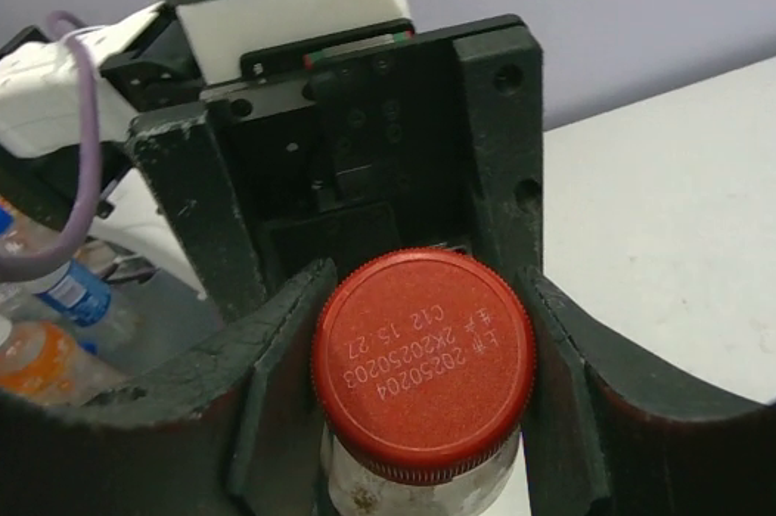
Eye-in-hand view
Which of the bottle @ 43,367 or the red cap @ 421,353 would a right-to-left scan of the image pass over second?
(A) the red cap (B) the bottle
B
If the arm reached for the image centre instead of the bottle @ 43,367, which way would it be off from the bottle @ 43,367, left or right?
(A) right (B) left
A
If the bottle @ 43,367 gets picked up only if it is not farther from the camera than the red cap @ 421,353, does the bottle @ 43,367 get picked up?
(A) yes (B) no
B
